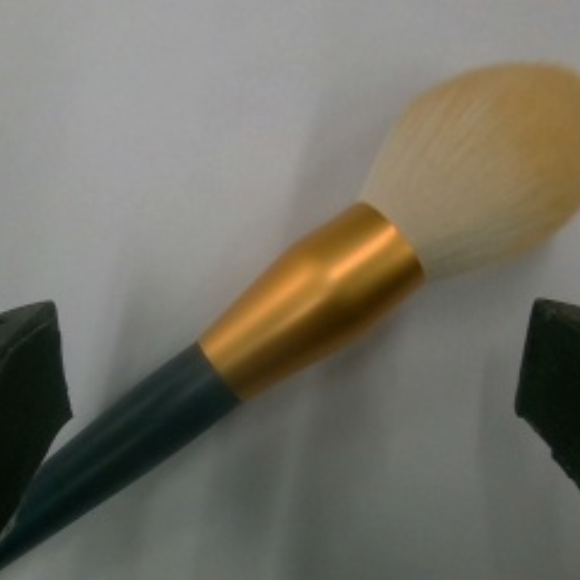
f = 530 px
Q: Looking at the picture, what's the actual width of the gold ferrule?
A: 0.8 inches
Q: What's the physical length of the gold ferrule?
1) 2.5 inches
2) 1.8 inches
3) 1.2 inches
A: 2) 1.8 inches
